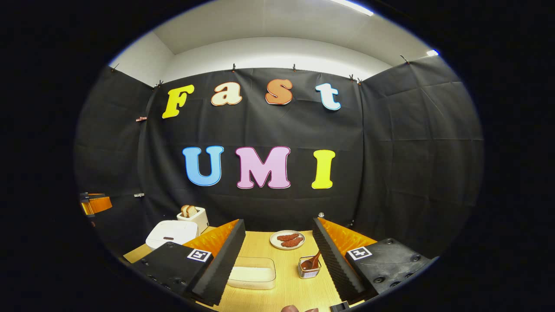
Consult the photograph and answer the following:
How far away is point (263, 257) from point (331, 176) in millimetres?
739

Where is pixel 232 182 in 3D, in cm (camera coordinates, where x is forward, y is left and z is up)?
(90.0, 31.3, -17.8)

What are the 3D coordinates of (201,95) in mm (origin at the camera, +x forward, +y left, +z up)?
(885, 614, 580)

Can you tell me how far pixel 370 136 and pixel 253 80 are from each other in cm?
106.3

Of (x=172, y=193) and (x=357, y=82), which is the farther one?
(x=357, y=82)

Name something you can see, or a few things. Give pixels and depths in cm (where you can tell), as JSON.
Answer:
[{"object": "counter", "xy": [284, 268]}, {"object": "spoon", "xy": [313, 261], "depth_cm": 38.2}]

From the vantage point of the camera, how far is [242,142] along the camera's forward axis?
91.3 cm

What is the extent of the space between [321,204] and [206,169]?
86.7 cm

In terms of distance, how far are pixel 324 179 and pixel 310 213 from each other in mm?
303

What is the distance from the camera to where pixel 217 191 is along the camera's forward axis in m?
0.890

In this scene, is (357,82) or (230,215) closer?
(230,215)

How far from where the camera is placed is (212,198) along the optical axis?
2.906ft

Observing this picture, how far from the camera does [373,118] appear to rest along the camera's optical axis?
0.883 metres

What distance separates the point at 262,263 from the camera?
1.539ft

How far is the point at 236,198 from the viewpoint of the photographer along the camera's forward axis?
0.897 metres

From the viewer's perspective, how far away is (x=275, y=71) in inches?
37.56

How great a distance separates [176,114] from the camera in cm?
83.6
